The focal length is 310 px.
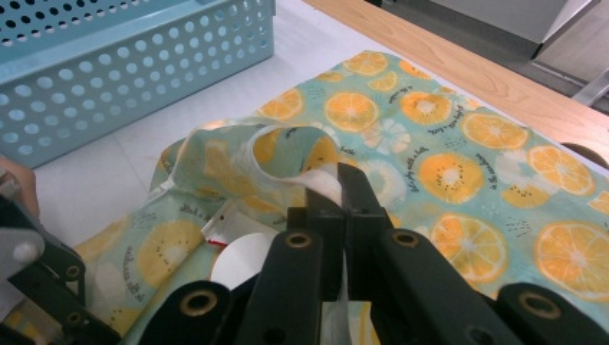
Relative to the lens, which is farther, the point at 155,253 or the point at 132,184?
the point at 132,184

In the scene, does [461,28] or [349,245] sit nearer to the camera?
[349,245]

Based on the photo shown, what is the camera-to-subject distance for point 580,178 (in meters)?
0.23

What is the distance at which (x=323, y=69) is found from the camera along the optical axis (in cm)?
34.5

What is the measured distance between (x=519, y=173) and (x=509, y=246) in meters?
0.06

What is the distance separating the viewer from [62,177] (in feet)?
0.87

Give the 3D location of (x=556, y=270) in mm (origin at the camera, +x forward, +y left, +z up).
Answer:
(201, -164, -64)

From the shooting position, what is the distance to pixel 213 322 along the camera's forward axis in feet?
0.17

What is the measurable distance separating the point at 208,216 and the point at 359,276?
6.31 inches

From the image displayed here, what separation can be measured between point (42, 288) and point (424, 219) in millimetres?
228

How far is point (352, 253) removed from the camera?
7.8cm

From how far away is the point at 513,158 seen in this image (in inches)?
9.76

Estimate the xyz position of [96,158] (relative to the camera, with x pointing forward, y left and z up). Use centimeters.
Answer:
(27.7, 18.5, 1.2)

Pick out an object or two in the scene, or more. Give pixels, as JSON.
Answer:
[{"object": "cloth", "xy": [237, 154]}]

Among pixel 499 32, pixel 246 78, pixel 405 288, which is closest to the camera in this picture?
pixel 405 288

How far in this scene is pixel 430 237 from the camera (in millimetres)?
221

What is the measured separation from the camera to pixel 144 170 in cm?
26.8

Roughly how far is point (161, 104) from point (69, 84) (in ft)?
0.26
